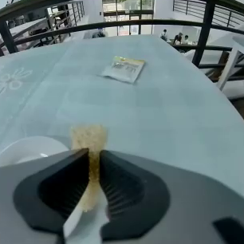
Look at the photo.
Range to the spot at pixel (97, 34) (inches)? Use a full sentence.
The distance between the lens and the spot at pixel (97, 34) is 218 inches.
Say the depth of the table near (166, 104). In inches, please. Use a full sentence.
From where the picture was taken, the table near (166, 104) is about 9 inches away.
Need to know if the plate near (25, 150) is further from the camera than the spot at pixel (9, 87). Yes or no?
no
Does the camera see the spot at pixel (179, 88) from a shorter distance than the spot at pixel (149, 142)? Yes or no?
no
